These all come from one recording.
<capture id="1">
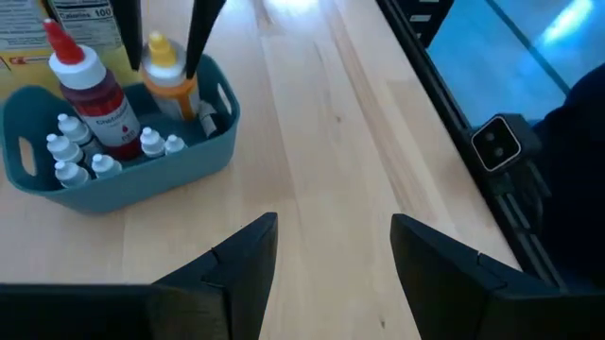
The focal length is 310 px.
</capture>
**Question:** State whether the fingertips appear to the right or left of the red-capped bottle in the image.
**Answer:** Right.

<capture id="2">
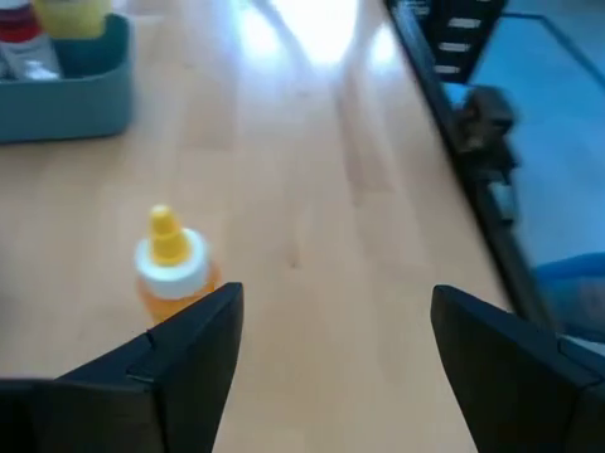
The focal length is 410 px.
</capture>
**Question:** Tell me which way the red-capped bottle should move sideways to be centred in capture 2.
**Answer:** Right.

